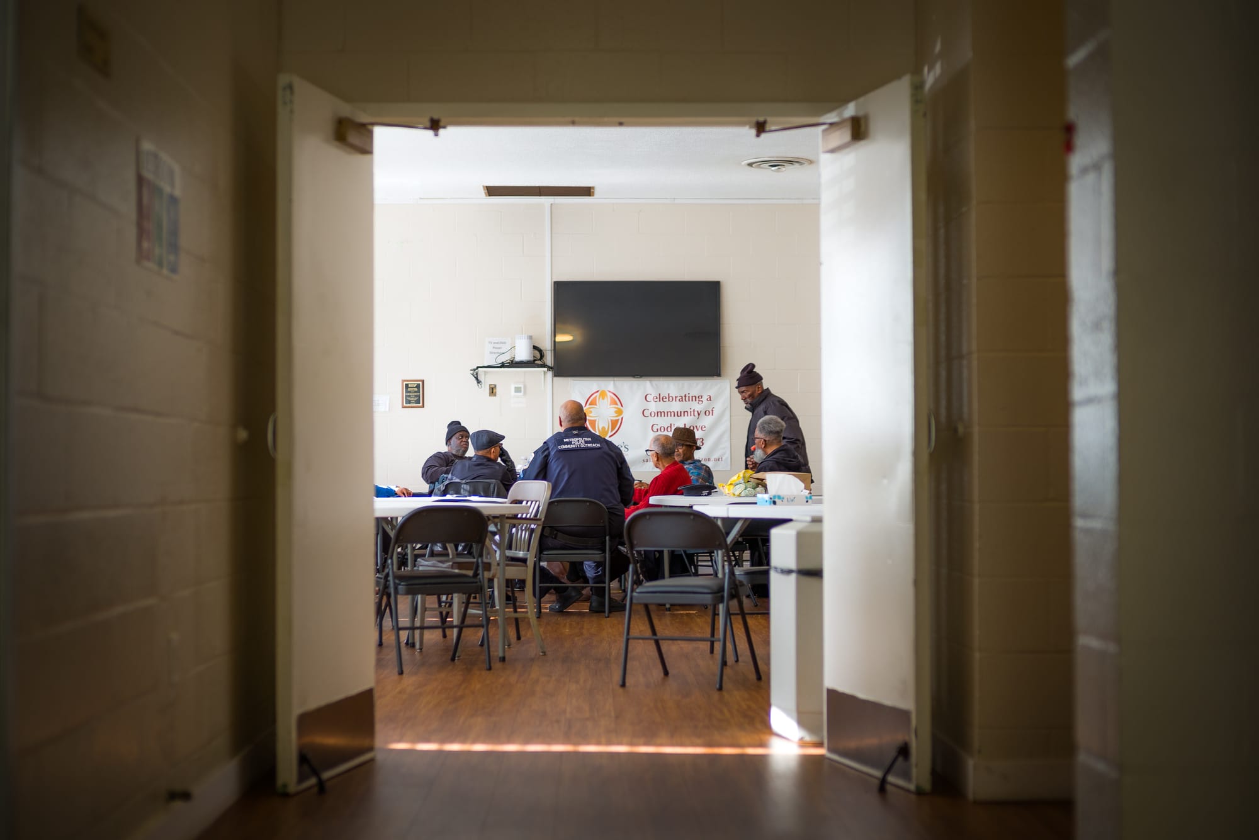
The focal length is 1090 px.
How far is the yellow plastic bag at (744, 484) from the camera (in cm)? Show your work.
Edges: (717, 487), (765, 491)
Real size ≈ 27.1 cm
Size in pixels = √((765 - 717)² + (491 - 487)²) = 48 px
Distance = focal length × real size / size in pixels = 1090 × 27.1 / 48 = 615.4 cm
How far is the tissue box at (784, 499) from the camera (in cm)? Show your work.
Edges: (756, 500), (812, 498)
Real size ≈ 27.3 cm
Size in pixels = √((812 - 756)² + (500 - 498)²) = 56 px
Distance = focal length × real size / size in pixels = 1090 × 27.3 / 56 = 531.4 cm
